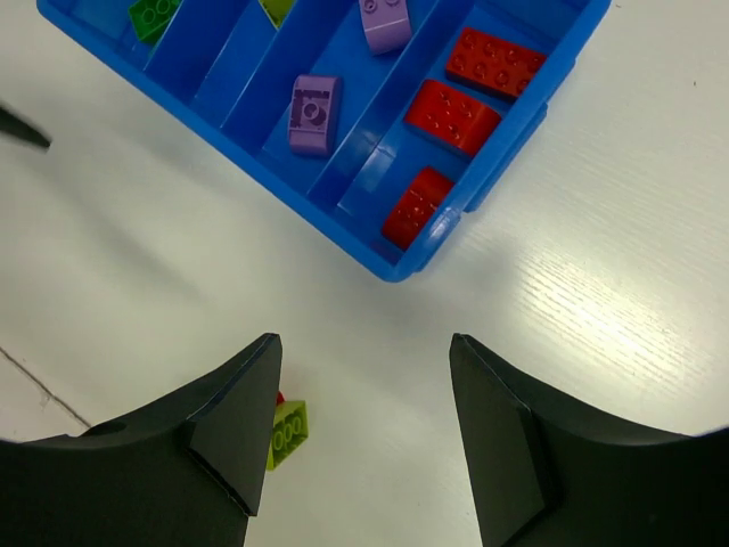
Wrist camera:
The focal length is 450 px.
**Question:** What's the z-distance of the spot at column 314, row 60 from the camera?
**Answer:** 0.353 meters.

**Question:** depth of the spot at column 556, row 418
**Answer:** 0.078 meters.

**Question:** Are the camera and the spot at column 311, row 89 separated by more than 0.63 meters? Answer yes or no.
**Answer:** No.

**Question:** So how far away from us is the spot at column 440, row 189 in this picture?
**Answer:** 0.318 meters.

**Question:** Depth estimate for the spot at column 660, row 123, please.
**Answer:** 0.299 meters.

